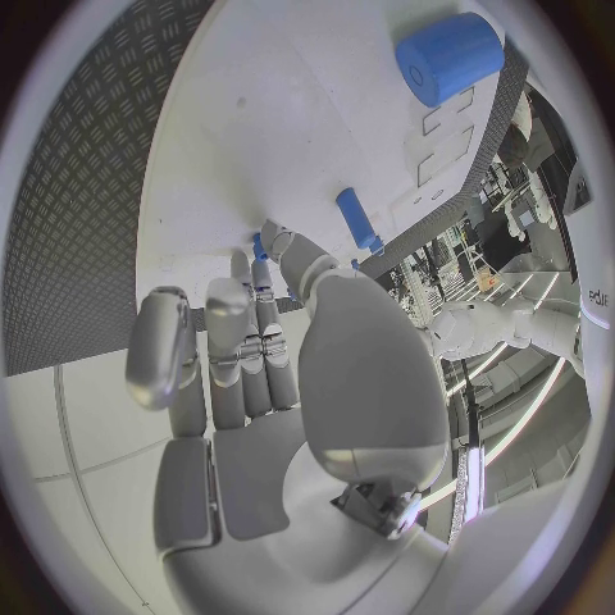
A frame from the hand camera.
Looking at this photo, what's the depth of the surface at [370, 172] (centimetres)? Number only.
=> 12.1
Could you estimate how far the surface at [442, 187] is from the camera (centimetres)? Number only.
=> 18.4
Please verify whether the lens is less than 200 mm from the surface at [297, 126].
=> yep
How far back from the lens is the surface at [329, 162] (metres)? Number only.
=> 0.095
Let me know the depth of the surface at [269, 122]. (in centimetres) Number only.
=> 6.0
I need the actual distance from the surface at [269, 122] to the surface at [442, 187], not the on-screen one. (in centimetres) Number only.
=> 26.9
